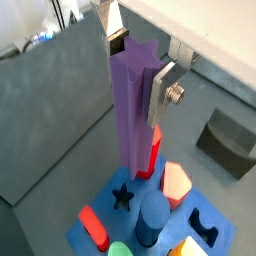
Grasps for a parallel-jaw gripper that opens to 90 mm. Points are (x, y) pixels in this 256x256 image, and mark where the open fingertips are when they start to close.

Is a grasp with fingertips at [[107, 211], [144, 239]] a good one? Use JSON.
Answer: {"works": false, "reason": "finger_hits_object"}

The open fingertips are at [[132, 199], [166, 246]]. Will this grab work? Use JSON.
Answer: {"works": true}

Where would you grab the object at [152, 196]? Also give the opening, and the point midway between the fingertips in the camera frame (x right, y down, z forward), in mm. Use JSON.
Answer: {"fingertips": [[134, 202], [171, 231]], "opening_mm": 62, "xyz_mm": [42, 100, 237]}

